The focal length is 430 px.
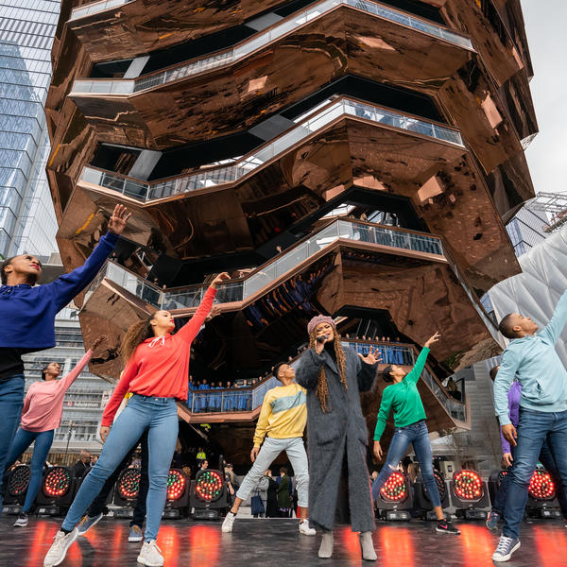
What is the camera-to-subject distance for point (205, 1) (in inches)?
734

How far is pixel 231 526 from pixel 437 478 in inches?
139

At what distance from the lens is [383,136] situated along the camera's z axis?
50.1 feet

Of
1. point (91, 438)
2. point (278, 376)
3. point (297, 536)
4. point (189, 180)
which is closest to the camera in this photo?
point (297, 536)

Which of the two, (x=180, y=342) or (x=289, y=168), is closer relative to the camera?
(x=180, y=342)

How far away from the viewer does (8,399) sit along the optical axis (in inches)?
112

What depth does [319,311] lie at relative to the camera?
15969mm

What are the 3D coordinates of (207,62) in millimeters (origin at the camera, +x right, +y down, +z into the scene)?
(-3088, -8956, 17328)

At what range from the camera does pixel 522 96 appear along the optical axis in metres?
22.6

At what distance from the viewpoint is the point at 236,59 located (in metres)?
16.7

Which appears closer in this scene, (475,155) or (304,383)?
(304,383)

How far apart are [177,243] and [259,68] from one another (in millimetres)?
8027

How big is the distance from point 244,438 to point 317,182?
32.2 ft

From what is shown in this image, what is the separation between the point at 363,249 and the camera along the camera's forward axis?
14.2 metres

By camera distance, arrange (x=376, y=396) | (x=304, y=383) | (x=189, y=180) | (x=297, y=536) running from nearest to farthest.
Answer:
(x=304, y=383) < (x=297, y=536) < (x=376, y=396) < (x=189, y=180)

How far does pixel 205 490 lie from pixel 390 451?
311 cm

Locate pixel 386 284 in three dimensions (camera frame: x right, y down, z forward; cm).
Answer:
(371, 5, 1543)

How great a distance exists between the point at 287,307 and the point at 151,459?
40.6 feet

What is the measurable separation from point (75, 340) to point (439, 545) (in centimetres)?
7603

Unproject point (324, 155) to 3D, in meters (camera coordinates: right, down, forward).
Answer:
(1.53, -4.75, 15.84)

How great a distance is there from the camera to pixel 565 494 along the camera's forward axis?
3.63 m

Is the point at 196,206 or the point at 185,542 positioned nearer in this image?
the point at 185,542

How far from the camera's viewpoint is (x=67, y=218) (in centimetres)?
1908
